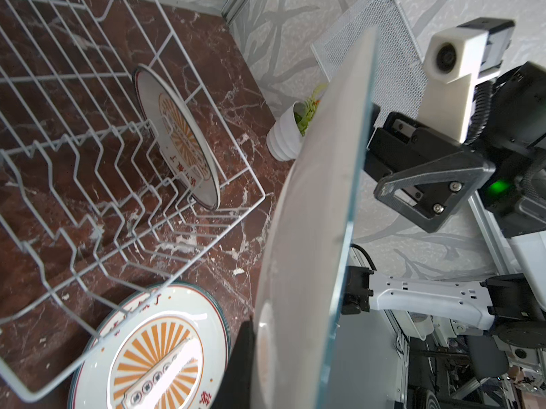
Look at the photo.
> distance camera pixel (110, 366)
26.2cm
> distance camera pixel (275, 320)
6.3cm
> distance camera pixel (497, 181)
26.7cm
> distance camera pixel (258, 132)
63.7cm
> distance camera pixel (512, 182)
25.6cm
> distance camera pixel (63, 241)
27.6cm
